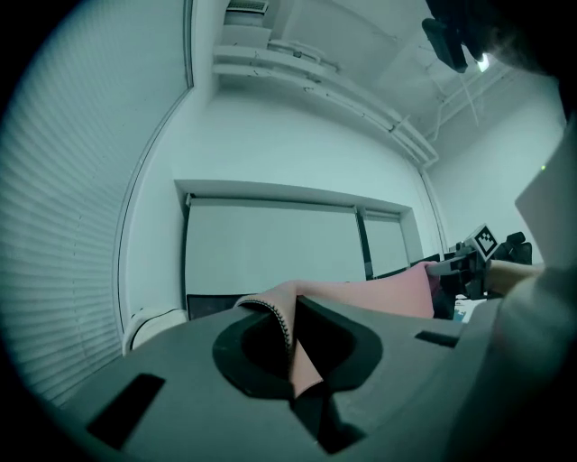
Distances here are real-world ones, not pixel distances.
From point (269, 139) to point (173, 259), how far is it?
1005 mm

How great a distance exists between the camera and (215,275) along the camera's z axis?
2.300 ft

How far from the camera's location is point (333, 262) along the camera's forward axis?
94.0cm

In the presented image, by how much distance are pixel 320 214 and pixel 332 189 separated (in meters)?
0.200

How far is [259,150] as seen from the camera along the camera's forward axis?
2.730 feet

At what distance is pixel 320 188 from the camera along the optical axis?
2.914 ft

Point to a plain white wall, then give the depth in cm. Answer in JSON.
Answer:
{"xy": [289, 145], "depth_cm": 92.5}

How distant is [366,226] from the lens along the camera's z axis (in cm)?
120.8

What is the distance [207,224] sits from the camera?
75.5 centimetres

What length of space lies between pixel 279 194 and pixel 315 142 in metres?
0.603

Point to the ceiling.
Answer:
[353,45]

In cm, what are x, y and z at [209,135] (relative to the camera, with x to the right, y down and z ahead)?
(-54.5, -64.9, 75.4)

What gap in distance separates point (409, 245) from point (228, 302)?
73.84 inches

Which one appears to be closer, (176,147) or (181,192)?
(176,147)

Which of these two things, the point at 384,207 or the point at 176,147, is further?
the point at 384,207

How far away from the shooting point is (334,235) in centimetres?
99.8

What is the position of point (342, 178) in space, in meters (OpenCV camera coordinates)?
(0.418, -0.404, 0.991)

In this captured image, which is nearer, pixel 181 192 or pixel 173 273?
pixel 173 273

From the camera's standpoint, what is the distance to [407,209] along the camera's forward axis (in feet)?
4.350
